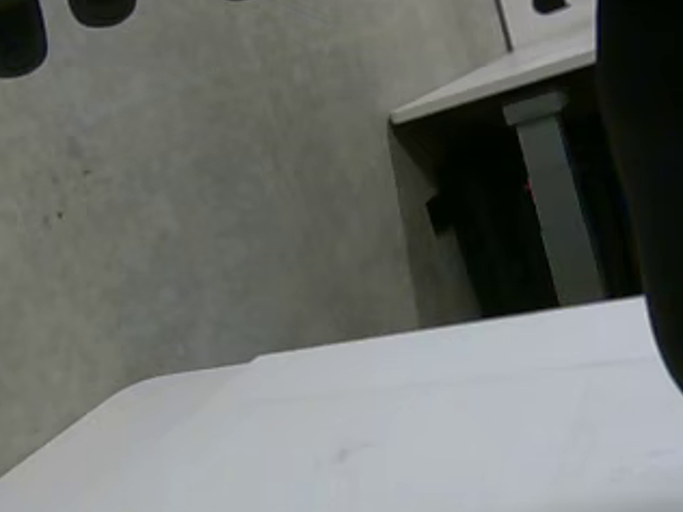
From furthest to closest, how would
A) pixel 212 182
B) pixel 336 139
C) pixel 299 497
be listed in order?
pixel 336 139 > pixel 212 182 > pixel 299 497

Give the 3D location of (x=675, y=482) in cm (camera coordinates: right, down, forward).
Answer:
(16.8, 11.6, 43.9)

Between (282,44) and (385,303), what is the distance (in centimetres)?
51.8

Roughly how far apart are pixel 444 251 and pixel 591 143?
389 mm

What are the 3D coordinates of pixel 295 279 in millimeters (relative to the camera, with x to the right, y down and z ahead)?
(-76, 40, 1355)

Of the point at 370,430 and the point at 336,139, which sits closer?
the point at 370,430

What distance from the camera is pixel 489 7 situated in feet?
8.683

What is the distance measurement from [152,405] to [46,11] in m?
0.473

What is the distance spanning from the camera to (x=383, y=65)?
1.830 metres

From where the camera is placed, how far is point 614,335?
0.654 m

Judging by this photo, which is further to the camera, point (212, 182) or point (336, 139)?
point (336, 139)

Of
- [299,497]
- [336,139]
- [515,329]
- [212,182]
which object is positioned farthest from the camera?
[336,139]

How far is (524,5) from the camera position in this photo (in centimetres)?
243.8

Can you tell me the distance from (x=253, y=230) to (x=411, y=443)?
74.2 cm

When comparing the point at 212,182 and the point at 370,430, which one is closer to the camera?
the point at 370,430

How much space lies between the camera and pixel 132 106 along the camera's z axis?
1075mm

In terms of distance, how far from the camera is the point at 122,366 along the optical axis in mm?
968

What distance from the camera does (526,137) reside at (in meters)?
1.780

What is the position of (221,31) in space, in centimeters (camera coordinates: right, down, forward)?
(-18.3, -33.7, 129.2)

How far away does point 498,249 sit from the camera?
1.962 meters

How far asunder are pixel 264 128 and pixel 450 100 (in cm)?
57.5

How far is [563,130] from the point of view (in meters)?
1.752

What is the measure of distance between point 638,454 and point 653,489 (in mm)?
38
